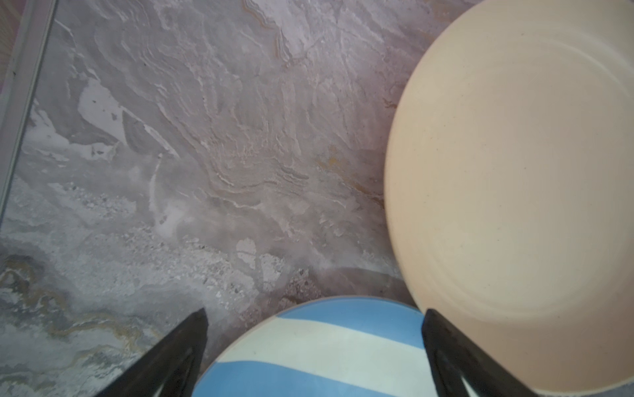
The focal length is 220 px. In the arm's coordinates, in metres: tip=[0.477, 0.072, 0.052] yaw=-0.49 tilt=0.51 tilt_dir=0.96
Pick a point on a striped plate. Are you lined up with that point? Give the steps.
Striped plate: pixel (337, 346)
Going straight down, the gripper lands at: (308, 289)
Error right in the image ≈ 0.017 m
Error up in the image ≈ -0.030 m
Image right, in the arm's axes = (cos(yaw), sin(yaw)) = (cos(-0.49), sin(-0.49)) = (0.882, -0.471)
Image up, in the arm's axes = (-sin(yaw), cos(yaw)) = (0.471, 0.882)
Move = error right * image right + error up * image up = 0.017 * (0.882, -0.471) + (-0.030) * (0.471, 0.882) = (0.001, -0.034) m
New position = tip + move = (0.477, 0.072) + (0.001, -0.034) = (0.478, 0.038) m
Length of the move = sqrt(0.001^2 + (-0.034)^2) = 0.034 m
Lined up (within 0.02 m)? 0.034 >= 0.02, so no
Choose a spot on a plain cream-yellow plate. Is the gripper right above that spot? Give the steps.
Plain cream-yellow plate: pixel (509, 163)
Going straight down, the gripper lands at: (308, 289)
Error right in the image ≈ 0.127 m
Error up in the image ≈ 0.070 m
Image right, in the arm's axes = (cos(yaw), sin(yaw)) = (cos(-0.49), sin(-0.49)) = (0.882, -0.471)
Image up, in the arm's axes = (-sin(yaw), cos(yaw)) = (0.471, 0.882)
Move = error right * image right + error up * image up = 0.127 * (0.882, -0.471) + 0.070 * (0.471, 0.882) = (0.145, 0.002) m
New position = tip + move = (0.477, 0.072) + (0.145, 0.002) = (0.622, 0.074) m
Length of the move = sqrt(0.145^2 + 0.002^2) = 0.145 m
Lined up (within 0.02 m)? 0.145 >= 0.02, so no
